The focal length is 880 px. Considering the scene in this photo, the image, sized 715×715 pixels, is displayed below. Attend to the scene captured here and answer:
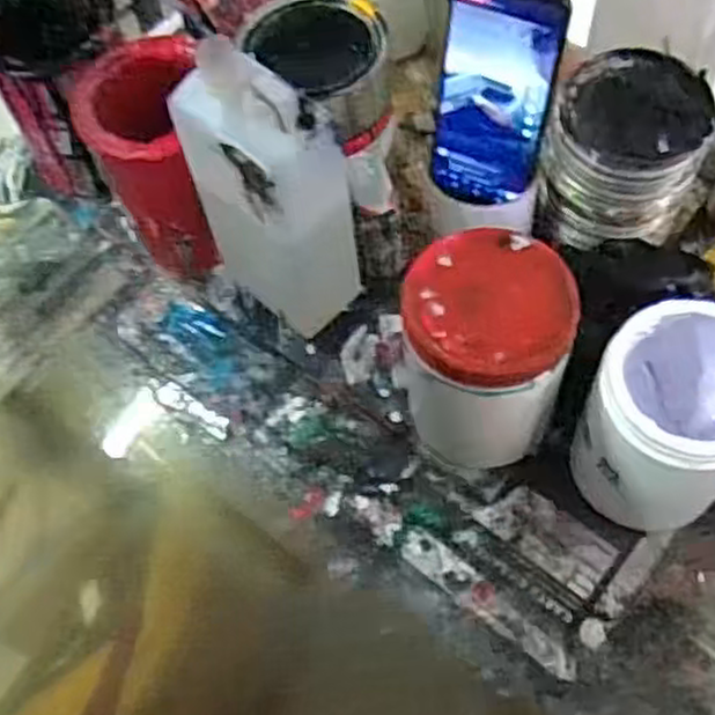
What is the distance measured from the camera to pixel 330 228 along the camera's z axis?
0.594 m

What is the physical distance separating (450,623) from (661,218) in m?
0.323

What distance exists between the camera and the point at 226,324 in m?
0.692

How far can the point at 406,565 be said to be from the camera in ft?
1.964

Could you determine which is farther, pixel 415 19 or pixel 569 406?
pixel 415 19

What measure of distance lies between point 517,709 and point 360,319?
29.6cm

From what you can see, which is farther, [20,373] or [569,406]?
[569,406]

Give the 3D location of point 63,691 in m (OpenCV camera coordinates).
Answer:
(-0.462, 0.523, 1.383)

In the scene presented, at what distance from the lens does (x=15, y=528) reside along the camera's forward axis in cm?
152.7

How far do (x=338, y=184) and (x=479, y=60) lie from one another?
122mm

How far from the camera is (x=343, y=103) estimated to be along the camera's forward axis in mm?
622

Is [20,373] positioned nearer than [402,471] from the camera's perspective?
Yes

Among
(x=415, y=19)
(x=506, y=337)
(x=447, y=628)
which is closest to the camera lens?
(x=506, y=337)

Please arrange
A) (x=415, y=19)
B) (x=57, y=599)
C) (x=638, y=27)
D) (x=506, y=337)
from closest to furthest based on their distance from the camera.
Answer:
(x=506, y=337), (x=638, y=27), (x=415, y=19), (x=57, y=599)

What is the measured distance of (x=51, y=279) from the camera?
11.49 inches

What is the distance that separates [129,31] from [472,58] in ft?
0.940

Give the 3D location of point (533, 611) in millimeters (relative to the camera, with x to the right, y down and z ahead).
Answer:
(116, 167, 576)

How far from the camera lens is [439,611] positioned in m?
0.582

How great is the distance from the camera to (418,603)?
589 millimetres

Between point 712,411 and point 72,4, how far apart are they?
55.7cm

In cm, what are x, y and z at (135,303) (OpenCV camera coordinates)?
(-18.0, -4.4, 71.7)

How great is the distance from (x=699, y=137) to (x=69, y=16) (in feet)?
1.563

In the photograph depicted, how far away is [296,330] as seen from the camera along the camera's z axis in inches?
26.34
